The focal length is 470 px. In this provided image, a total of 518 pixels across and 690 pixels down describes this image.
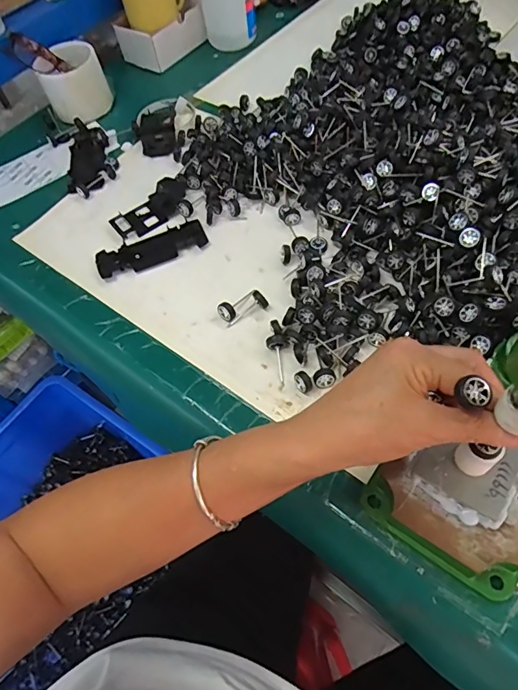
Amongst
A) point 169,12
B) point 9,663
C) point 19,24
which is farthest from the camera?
point 169,12

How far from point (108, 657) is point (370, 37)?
807mm

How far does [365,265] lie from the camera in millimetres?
482

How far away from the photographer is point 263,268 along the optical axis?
0.512m

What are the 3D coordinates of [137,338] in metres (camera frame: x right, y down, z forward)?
(-0.123, -0.007, 0.476)

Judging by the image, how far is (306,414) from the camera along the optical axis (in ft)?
0.966

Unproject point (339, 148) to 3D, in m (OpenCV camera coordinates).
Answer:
(0.092, -0.227, 0.540)

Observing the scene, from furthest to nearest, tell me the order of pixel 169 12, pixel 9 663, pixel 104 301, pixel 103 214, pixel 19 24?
pixel 169 12, pixel 19 24, pixel 103 214, pixel 104 301, pixel 9 663

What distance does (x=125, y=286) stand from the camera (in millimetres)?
515

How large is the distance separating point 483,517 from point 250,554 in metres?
0.292

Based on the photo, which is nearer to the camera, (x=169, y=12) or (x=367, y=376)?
(x=367, y=376)

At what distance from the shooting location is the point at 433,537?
1.080 ft

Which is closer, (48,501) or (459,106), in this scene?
(48,501)

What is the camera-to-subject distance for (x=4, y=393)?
98.4 centimetres

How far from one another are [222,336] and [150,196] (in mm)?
226

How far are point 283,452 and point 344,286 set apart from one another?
0.761 ft

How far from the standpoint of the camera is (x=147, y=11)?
0.714m

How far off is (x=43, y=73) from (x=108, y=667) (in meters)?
0.713

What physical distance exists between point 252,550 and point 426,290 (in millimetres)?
343

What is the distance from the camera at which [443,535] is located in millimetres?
327

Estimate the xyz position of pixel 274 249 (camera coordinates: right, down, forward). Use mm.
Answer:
(17, -106, 522)

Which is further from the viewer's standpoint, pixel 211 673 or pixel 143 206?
pixel 143 206

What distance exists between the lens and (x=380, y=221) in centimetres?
47.9
